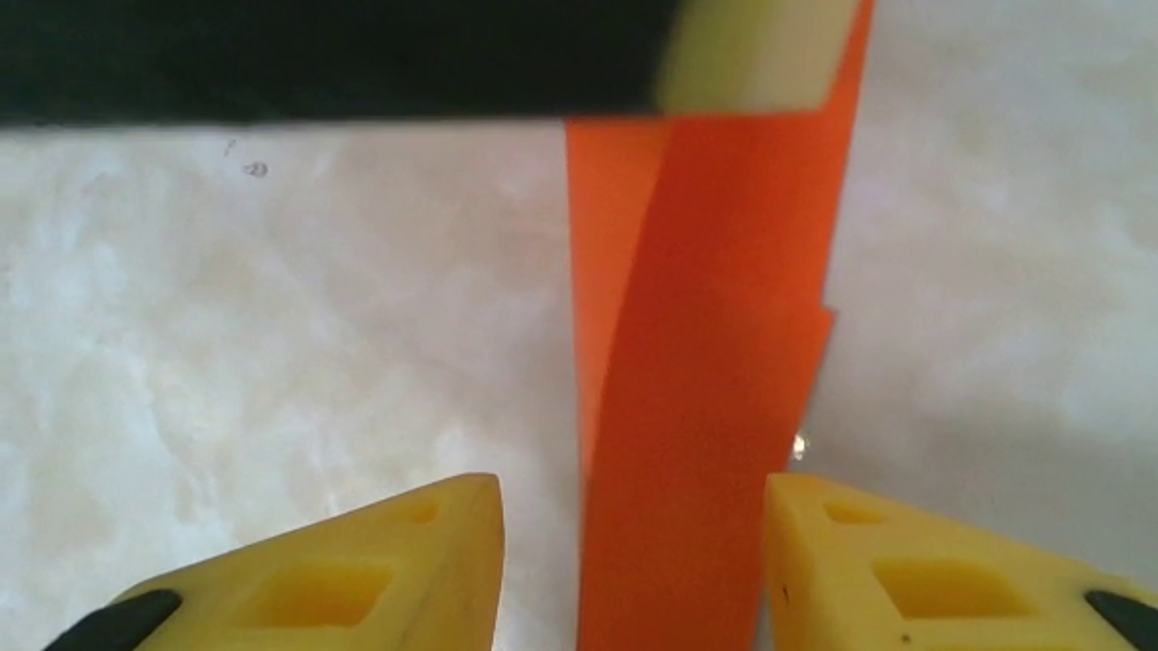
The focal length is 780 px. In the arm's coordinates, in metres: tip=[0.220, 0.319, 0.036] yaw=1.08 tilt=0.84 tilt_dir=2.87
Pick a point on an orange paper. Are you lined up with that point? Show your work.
Orange paper: pixel (700, 215)
Going straight down, the gripper lands at: (676, 510)
Error right in the image ≈ 0.006 m
Error up in the image ≈ 0.045 m
Image right, in the arm's axes = (cos(yaw), sin(yaw)) = (cos(1.08), sin(1.08)) = (0.471, 0.882)
Image up, in the arm's axes = (-sin(yaw), cos(yaw)) = (-0.882, 0.471)
Move = error right × image right + error up × image up = 0.006 × (0.471, 0.882) + 0.045 × (-0.882, 0.471) = (-0.037, 0.026) m
Goal = tip + move = (0.220, 0.319) + (-0.037, 0.026) = (0.183, 0.345) m
Distance to move = √((-0.037)² + 0.026²) = 0.045 m
Lined up (within 0.02 m)? 0.045 ≥ 0.02, so no
